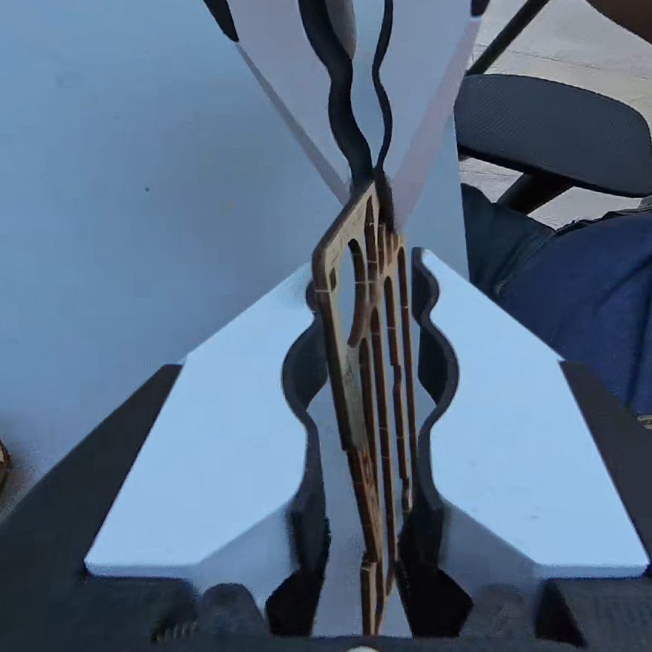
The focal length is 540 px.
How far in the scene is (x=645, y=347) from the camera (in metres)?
0.296

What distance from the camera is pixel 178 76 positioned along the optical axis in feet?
0.838

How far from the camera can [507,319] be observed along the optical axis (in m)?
0.103

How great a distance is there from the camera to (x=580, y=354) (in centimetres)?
32.7

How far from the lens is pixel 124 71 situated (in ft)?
0.814

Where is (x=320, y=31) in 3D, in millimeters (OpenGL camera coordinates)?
(0, 74, -133)

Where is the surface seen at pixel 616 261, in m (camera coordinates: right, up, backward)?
(0.203, 0.045, -0.351)

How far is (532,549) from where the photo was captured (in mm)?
64

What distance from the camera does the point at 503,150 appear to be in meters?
0.433

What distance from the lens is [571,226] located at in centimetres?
48.4

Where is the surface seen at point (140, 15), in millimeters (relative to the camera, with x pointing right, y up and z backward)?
(-83, 144, -254)

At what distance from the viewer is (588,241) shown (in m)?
0.386
